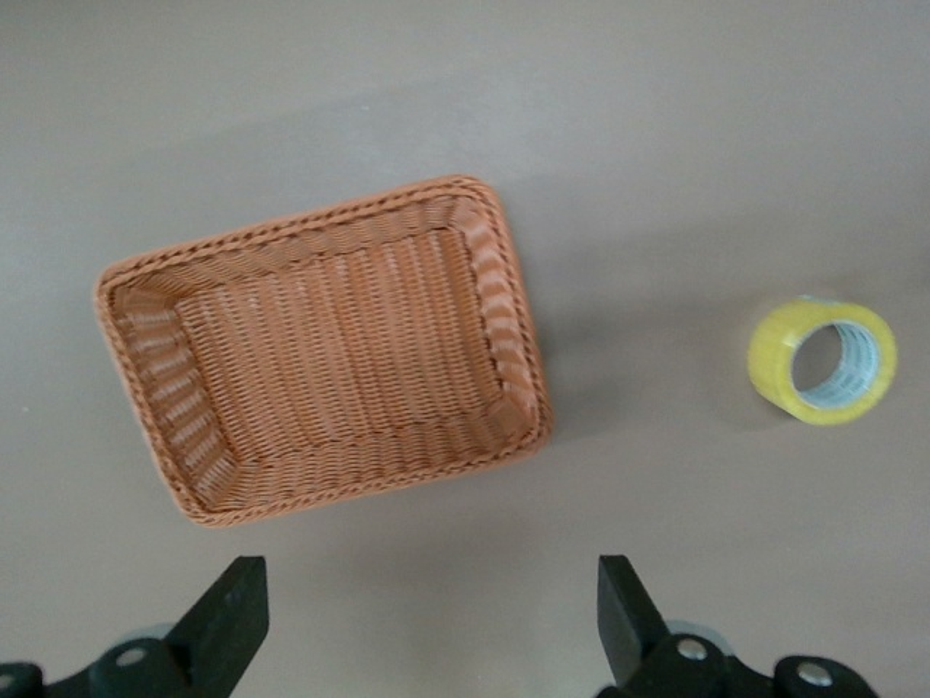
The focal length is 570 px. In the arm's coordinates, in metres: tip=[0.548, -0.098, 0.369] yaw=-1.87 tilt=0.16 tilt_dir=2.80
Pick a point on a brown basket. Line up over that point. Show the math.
Brown basket: at (340, 352)
Where the gripper would land: (461, 324)
Offset right in the picture ≈ -0.113 m
Offset up in the picture ≈ -0.026 m
Picture right, in the arm's axes = (cos(yaw), sin(yaw)) = (cos(-1.87), sin(-1.87)) = (-0.295, -0.956)
Picture up, in the arm's axes = (-sin(yaw), cos(yaw)) = (0.956, -0.295)
Move = offset right × picture right + offset up × picture up = -0.113 × (-0.295, -0.956) + (-0.026) × (0.956, -0.295) = (0.008, 0.116) m
New position = tip + move = (0.548, -0.098) + (0.008, 0.116) = (0.556, 0.018) m
Distance to move = √(0.008² + 0.116²) = 0.116 m
Lined up before moving (within 0.02 m)? 0.116 ≥ 0.02, so no
